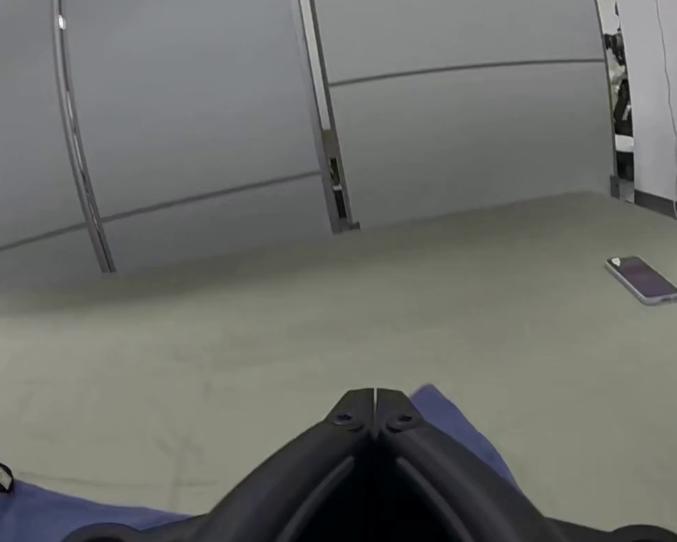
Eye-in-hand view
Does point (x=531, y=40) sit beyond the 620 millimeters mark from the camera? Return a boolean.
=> True
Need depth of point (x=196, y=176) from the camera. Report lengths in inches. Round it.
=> ~55 inches.
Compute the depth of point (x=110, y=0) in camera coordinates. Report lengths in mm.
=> ~1143 millimeters.
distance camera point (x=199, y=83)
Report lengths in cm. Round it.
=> ~128 centimeters.
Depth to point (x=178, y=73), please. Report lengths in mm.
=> ~1264 millimeters.
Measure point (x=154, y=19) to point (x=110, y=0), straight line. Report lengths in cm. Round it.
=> ~24 centimeters.
